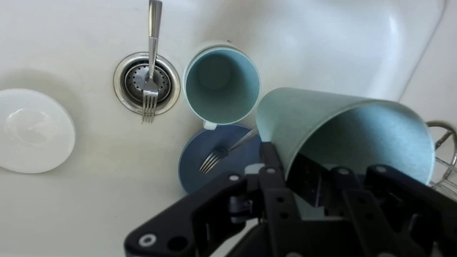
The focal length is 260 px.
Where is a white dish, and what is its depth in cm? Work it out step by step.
Position in the image: (33, 132)
Edge pixels: (37, 91), (37, 172)
Apparent size = 172 - 91 = 81 px
Actual size ~ 13.7 cm
Depth = focal length * actual size / apparent size = 260 * 13.7 / 81 = 44.0 cm
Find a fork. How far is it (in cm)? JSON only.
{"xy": [152, 67], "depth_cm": 45.1}
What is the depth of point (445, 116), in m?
0.364
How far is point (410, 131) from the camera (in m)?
0.152
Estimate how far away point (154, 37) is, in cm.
43.4
